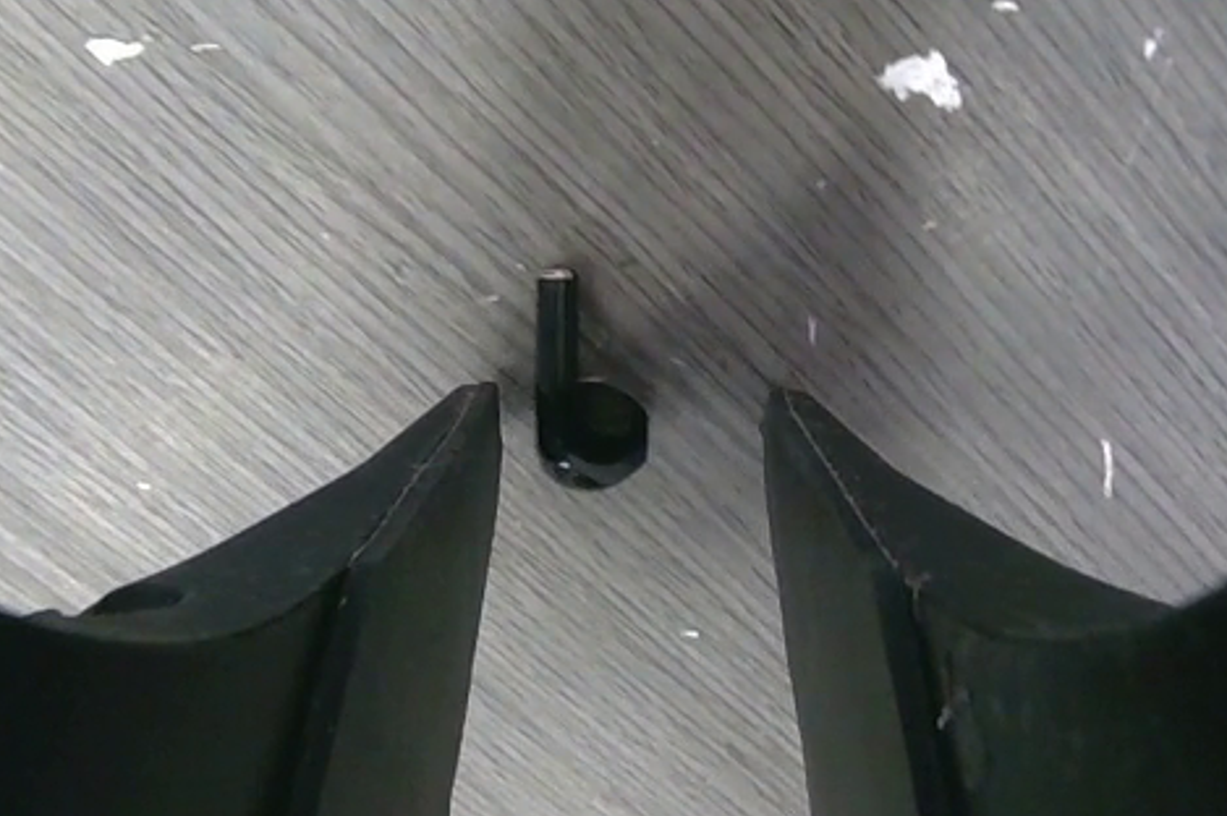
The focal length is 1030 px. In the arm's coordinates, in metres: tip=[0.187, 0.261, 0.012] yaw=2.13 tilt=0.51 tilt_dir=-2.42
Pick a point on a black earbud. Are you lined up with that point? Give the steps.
Black earbud: at (592, 425)
Spot straight below the gripper: (630, 407)
Gap right in the picture ≈ -0.005 m
Gap up in the picture ≈ -0.003 m
Picture right, in the arm's axes = (cos(yaw), sin(yaw)) = (cos(2.13), sin(2.13)) = (-0.531, 0.848)
Picture up, in the arm's axes = (-sin(yaw), cos(yaw)) = (-0.848, -0.531)
Move = gap right * picture right + gap up * picture up = -0.005 * (-0.531, 0.848) + (-0.003) * (-0.848, -0.531) = (0.005, -0.003) m
Goal = tip + move = (0.187, 0.261) + (0.005, -0.003) = (0.192, 0.258) m
Length of the move = sqrt(0.005^2 + (-0.003)^2) = 0.006 m
Lined up (within 0.02 m)? 0.006 < 0.02, so yes
